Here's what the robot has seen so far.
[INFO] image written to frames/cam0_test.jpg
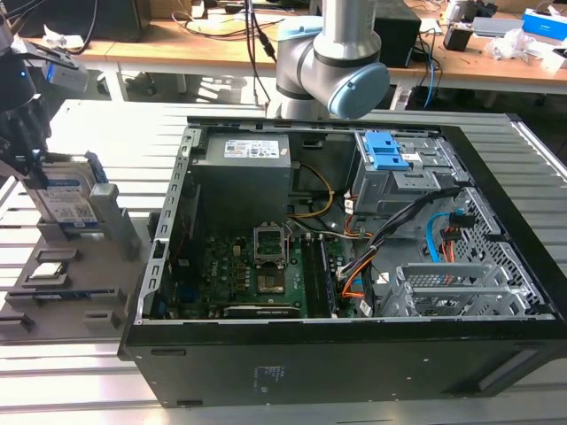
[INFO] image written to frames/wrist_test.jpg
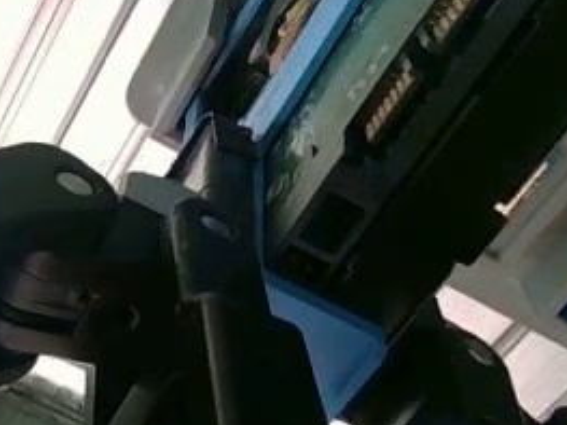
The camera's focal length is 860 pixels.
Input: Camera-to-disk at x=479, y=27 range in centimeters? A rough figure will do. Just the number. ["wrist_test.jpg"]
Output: 11
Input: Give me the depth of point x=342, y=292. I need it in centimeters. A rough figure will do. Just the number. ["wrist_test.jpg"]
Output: 13
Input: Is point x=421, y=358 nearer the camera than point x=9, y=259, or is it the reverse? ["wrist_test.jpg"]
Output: point x=9, y=259
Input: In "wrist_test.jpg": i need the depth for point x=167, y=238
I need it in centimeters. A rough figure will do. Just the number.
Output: 11
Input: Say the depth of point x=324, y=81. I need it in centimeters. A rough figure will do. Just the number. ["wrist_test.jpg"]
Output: 15
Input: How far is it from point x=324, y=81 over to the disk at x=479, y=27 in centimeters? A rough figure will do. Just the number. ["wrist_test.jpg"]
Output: 4
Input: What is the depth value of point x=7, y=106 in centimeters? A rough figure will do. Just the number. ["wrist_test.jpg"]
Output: 28
